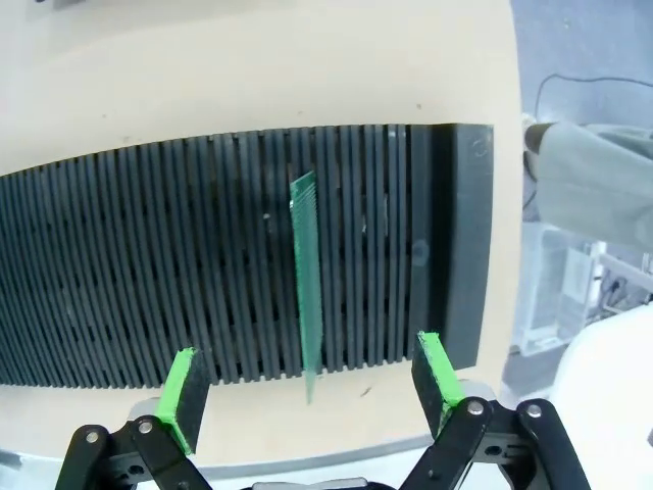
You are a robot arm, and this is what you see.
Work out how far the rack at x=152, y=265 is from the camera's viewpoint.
Approximately 23.2 centimeters.

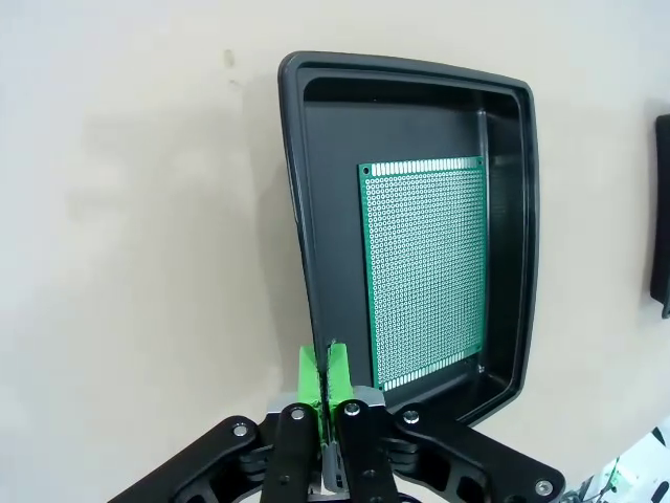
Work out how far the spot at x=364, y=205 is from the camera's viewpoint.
Approximately 16.1 centimeters.

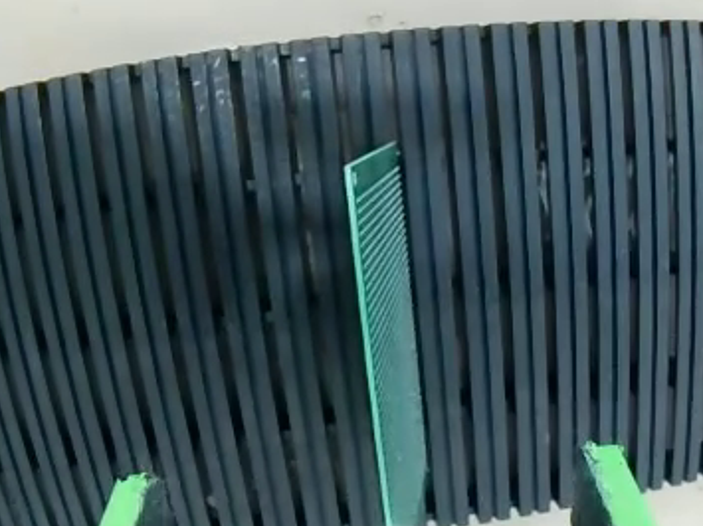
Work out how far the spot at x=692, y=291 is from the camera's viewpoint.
Approximately 24.4 centimeters.

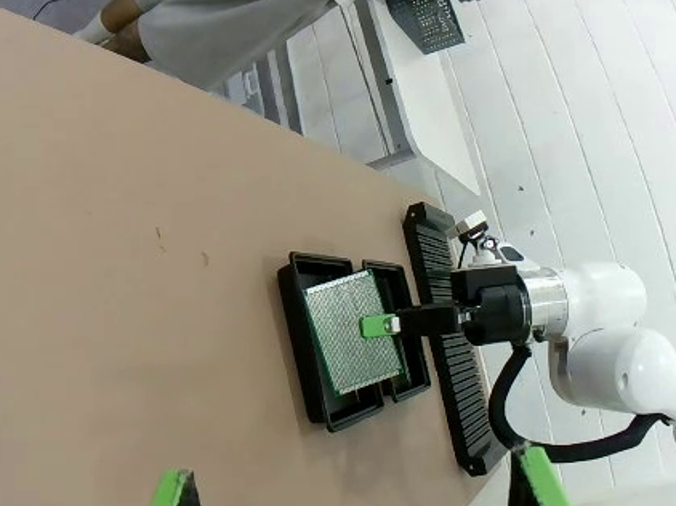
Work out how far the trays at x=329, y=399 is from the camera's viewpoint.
Approximately 58.0 centimeters.

